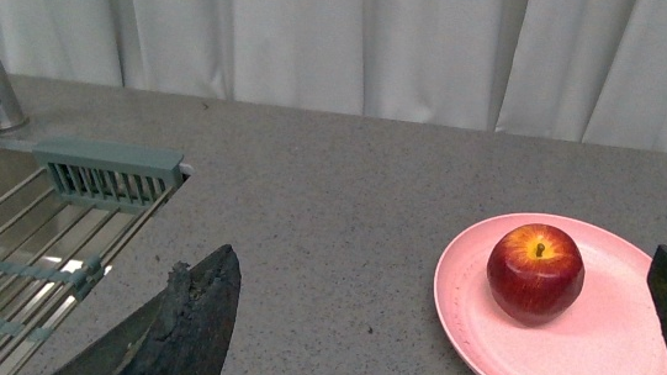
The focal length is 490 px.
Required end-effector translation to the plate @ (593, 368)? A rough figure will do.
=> 6 inches right; 11 inches down; 7 inches forward
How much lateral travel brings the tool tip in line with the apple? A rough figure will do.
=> 4 inches right
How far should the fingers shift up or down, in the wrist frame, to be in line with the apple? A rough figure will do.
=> 8 inches down
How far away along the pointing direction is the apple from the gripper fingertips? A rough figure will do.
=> roughly 9 inches
